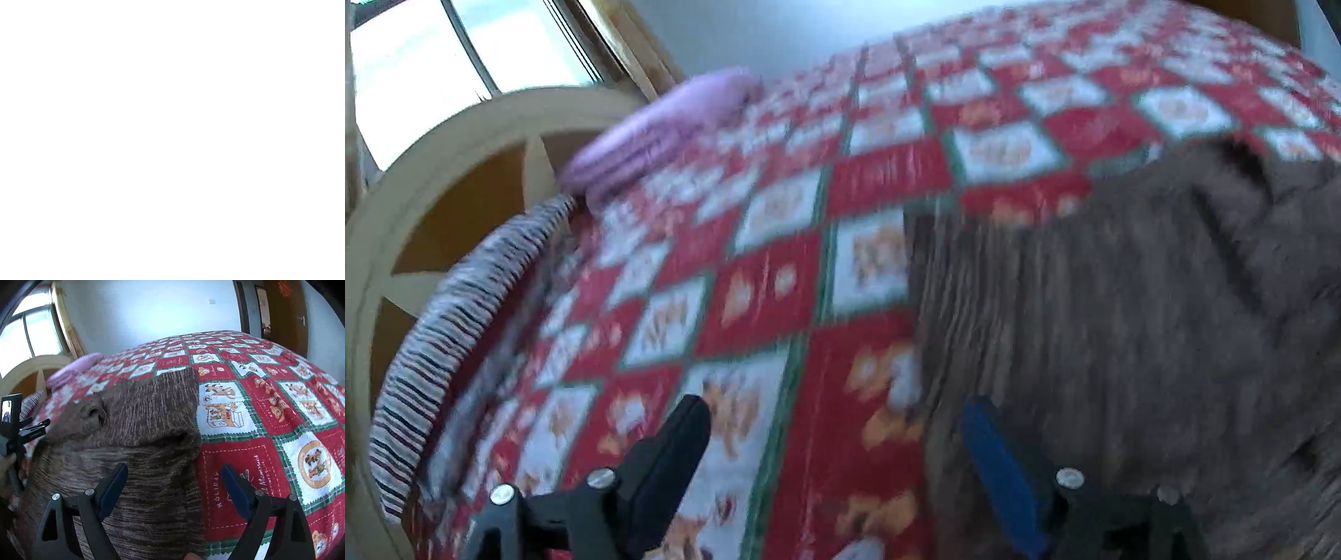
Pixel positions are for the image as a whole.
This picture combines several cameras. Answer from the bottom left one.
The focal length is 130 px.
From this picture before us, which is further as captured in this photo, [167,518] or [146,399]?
[146,399]

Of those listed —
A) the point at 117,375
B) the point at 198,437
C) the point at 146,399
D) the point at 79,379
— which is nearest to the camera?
the point at 198,437

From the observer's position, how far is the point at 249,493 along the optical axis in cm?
6.6

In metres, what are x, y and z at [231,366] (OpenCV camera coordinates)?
(0.138, -0.149, 0.267)

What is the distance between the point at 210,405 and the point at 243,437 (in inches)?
2.81

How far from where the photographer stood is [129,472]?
0.408 ft

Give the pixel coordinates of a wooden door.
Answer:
(287,319)

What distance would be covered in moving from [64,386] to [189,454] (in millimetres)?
1153

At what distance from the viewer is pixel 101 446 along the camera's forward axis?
163mm

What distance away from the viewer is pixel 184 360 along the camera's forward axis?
33.9 centimetres

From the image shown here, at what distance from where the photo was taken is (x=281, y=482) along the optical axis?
83mm

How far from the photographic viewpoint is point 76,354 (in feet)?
3.77

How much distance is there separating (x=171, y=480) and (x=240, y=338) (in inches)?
30.13

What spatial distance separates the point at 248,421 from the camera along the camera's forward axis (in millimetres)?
146

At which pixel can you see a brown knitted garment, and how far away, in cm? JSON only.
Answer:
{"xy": [147, 435], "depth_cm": 15.5}

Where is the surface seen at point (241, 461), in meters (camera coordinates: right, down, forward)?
(0.065, 0.032, 0.113)

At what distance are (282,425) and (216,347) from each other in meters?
0.42

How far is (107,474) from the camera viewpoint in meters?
0.13

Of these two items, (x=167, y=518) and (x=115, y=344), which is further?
(x=115, y=344)
